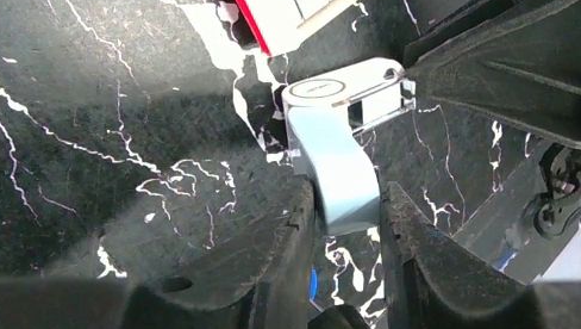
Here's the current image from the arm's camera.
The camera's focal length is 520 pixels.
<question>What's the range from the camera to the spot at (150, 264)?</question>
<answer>18.8 centimetres</answer>
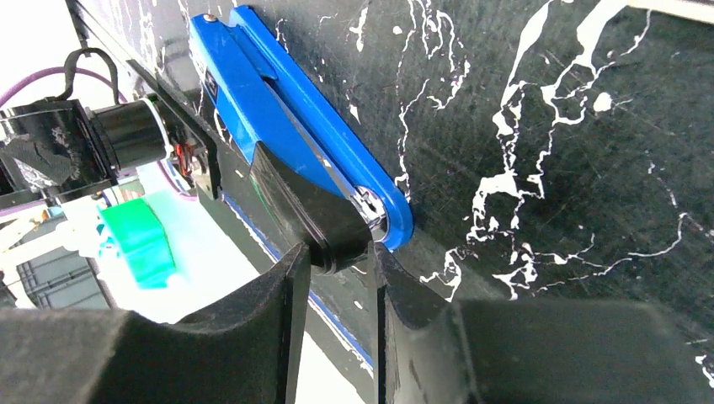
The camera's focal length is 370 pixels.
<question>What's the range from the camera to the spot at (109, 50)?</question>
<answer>47.1 centimetres</answer>
